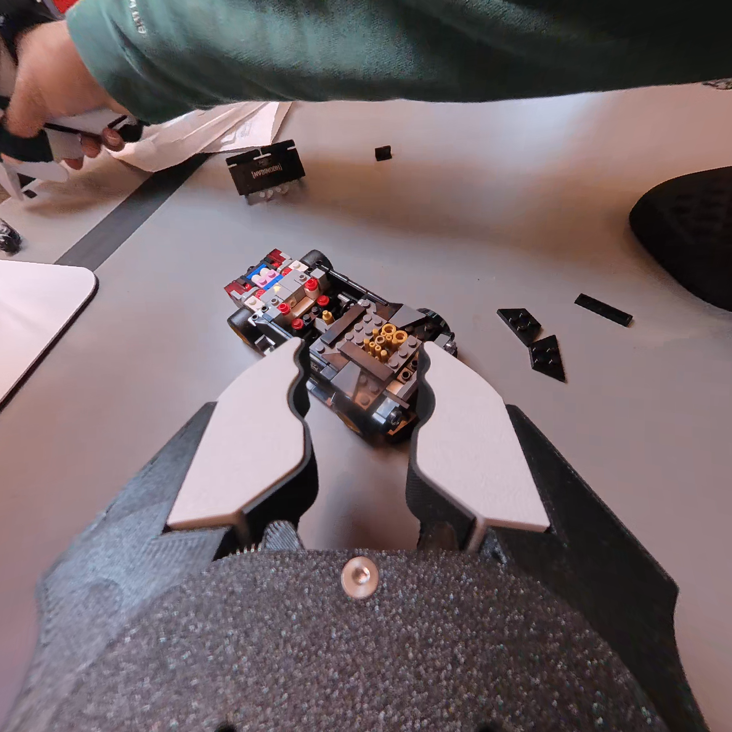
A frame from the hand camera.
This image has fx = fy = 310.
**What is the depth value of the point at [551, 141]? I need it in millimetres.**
298 millimetres.

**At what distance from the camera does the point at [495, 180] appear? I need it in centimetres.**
27.7 centimetres.

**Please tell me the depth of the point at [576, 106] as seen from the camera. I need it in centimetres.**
32.6 centimetres.

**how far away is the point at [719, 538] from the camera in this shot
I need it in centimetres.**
13.5 centimetres.

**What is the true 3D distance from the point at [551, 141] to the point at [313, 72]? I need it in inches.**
9.5 inches.

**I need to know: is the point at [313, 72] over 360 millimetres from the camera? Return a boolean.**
False

